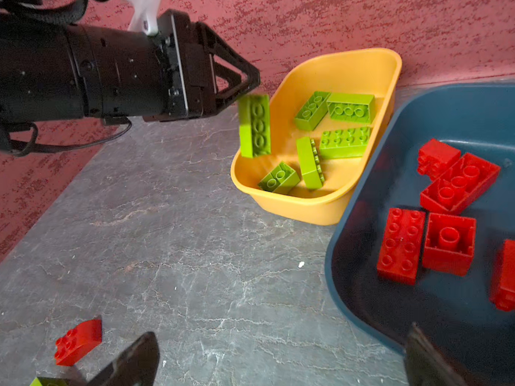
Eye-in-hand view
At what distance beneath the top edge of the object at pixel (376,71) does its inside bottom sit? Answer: 6 cm.
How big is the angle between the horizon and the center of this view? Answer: 43 deg.
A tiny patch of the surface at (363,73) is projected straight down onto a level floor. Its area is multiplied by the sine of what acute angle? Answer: 8 deg.
